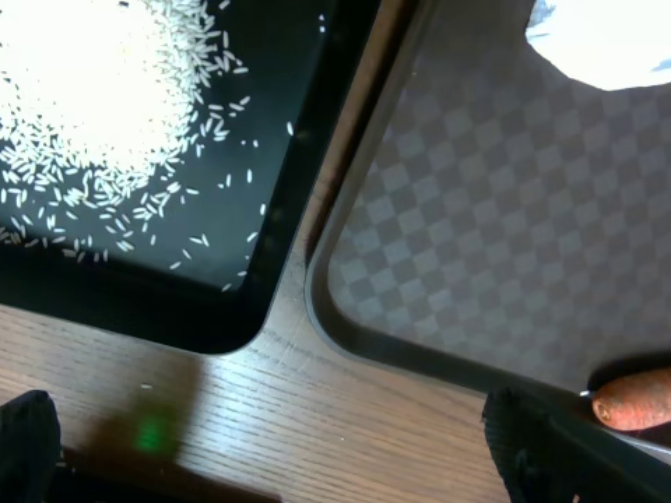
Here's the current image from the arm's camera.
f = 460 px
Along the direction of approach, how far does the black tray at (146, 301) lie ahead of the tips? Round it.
Around 13 centimetres to go.
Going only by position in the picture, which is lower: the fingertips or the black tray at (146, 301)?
In the picture, the fingertips appear lower than the black tray at (146, 301).
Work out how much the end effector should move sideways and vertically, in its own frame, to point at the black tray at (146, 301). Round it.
You'd move 6 centimetres left and 5 centimetres down.
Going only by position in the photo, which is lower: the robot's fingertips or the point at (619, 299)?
The robot's fingertips are lower in the photo.
